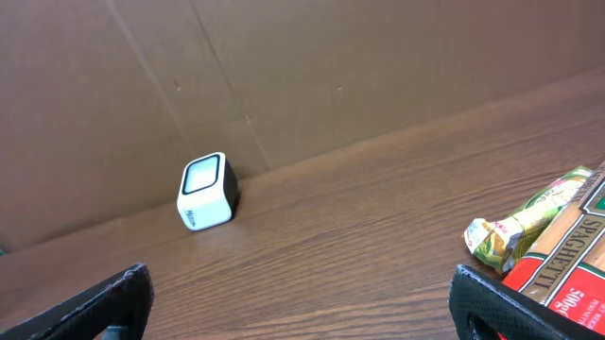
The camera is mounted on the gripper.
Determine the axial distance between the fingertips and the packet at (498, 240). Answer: 0.132 m
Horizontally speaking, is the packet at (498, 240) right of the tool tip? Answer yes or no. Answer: yes
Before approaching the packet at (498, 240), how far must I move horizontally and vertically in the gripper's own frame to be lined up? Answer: right: 0.162 m; down: 0.086 m
